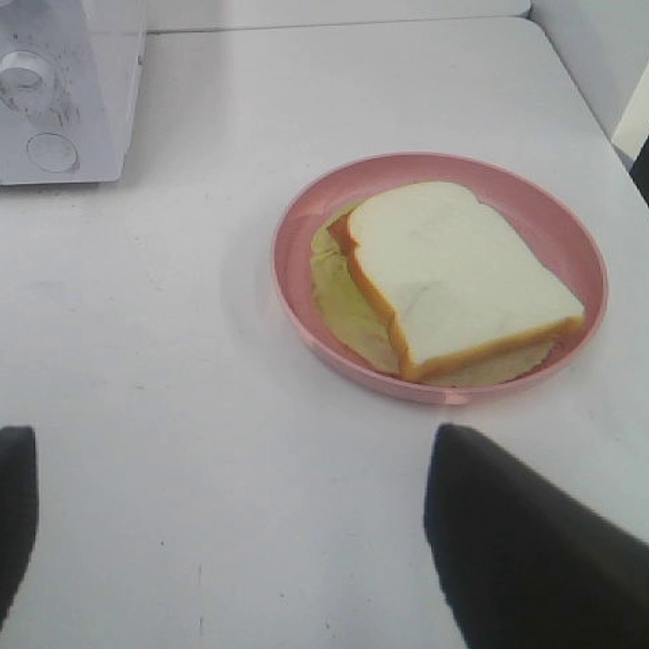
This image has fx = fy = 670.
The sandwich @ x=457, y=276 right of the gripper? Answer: Yes.
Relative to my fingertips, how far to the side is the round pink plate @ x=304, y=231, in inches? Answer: 2.3 inches right.
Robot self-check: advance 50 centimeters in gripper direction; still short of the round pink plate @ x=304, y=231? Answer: No.
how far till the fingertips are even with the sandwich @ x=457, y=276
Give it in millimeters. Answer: 270 millimeters.
